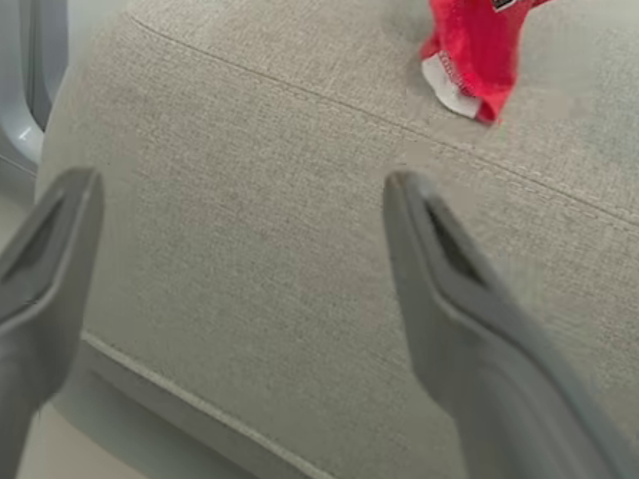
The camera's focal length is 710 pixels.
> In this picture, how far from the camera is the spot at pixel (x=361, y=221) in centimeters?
around 34.9 cm
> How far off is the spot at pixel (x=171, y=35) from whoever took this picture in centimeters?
around 37.8 cm
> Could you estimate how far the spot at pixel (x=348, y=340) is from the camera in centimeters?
around 37.4 cm
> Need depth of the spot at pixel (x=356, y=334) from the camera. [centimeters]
around 37.0 cm
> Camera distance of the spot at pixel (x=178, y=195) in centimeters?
around 37.7 cm
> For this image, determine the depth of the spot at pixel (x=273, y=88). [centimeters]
around 35.9 cm
